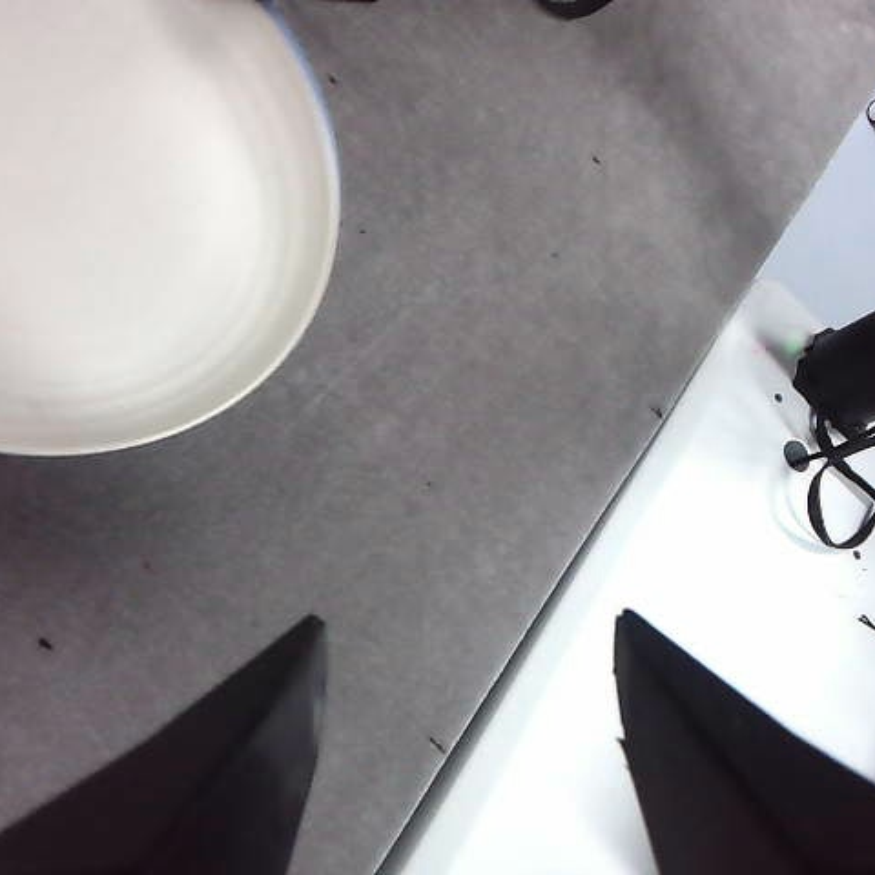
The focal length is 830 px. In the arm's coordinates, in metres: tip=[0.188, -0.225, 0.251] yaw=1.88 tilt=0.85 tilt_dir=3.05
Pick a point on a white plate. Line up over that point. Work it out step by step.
White plate: at (77, 219)
Going straight down, the gripper lands at: (236, 737)
Error right in the picture ≈ -0.079 m
Error up in the picture ≈ 0.152 m
Picture right, in the arm's axes = (cos(yaw), sin(yaw)) = (cos(1.88), sin(1.88)) = (-0.304, 0.953)
Picture up, in the arm's axes = (-sin(yaw), cos(yaw)) = (-0.953, -0.304)
Move = error right * picture right + error up * picture up = -0.079 * (-0.304, 0.953) + 0.152 * (-0.953, -0.304) = (-0.121, -0.121) m
Goal = tip + move = (0.188, -0.225) + (-0.121, -0.121) = (0.067, -0.346) m
Length of the move = sqrt((-0.121)^2 + (-0.121)^2) = 0.171 m
Lined up to begin with (within 0.02 m)? 0.171 >= 0.02, so no
